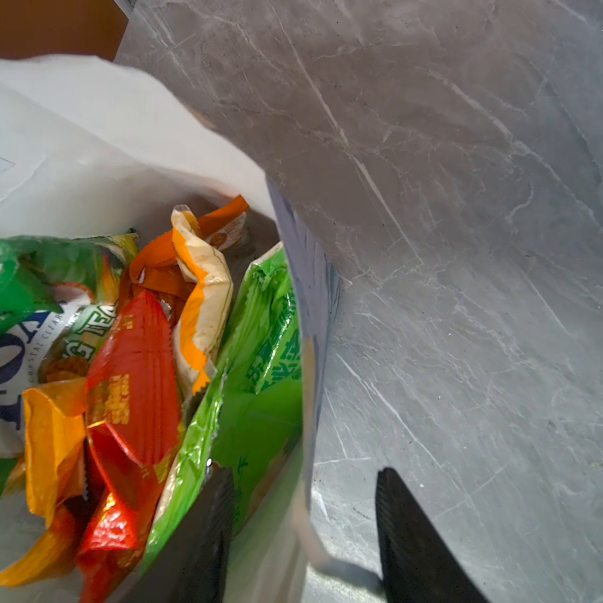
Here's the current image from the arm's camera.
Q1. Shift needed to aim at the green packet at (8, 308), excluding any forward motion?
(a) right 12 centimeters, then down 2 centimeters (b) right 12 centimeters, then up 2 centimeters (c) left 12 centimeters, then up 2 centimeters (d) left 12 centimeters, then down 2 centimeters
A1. c

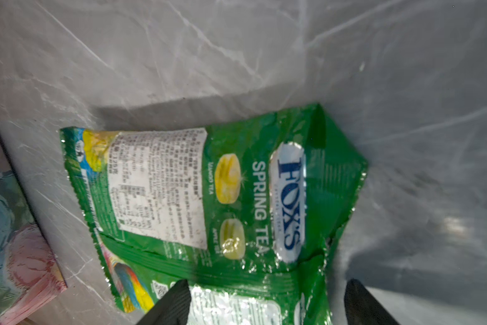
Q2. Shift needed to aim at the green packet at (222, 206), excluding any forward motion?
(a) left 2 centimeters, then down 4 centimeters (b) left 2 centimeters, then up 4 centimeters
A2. b

